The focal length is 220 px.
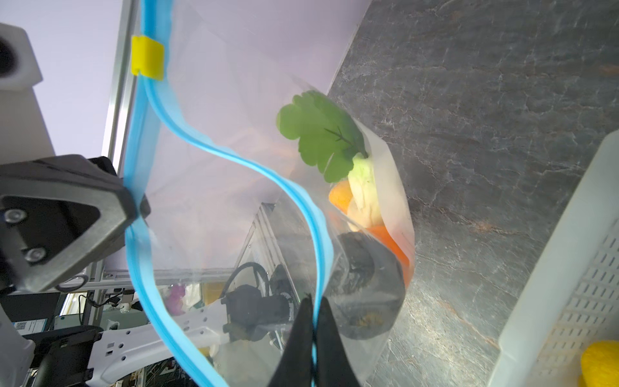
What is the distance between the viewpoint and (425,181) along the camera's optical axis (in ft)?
1.02

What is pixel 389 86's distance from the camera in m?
0.39

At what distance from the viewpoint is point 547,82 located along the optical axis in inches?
8.94

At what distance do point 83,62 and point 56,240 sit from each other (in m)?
0.42

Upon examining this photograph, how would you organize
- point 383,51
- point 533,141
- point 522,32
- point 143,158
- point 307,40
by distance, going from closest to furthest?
point 143,158, point 533,141, point 522,32, point 383,51, point 307,40

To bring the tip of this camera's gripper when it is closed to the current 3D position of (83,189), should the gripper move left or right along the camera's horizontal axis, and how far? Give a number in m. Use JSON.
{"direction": "left", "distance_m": 0.113}

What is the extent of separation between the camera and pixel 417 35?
364 millimetres

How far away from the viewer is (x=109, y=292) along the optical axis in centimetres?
74.1

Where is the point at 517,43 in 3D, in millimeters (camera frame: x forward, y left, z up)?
(254, -239, 156)

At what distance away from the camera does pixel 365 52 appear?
0.46 metres

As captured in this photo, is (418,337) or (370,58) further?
(370,58)

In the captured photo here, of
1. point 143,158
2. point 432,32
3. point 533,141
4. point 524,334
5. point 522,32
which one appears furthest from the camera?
point 432,32

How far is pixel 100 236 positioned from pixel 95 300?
88.8 centimetres

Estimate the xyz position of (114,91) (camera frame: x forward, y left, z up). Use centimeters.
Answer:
(39.8, 36.3, 16.2)

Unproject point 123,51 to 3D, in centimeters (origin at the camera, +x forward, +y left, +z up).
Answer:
(37.6, 32.8, 21.7)

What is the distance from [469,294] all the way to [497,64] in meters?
0.26

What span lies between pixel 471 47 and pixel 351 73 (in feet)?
0.77

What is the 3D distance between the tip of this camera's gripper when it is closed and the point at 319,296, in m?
0.007

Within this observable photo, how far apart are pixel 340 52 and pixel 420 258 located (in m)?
0.50

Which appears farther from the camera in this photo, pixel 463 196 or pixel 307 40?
pixel 307 40

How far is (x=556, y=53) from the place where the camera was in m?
0.23

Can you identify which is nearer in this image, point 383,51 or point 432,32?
point 432,32

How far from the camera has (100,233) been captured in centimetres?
11.3

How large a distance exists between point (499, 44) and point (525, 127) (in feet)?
0.36

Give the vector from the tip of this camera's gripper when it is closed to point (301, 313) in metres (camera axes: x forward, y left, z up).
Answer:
(-0.014, 0.003, 0.006)

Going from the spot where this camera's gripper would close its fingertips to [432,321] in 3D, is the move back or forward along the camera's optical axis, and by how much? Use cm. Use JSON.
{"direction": "forward", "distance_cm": 18.0}

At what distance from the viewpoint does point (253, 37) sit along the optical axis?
47.0cm
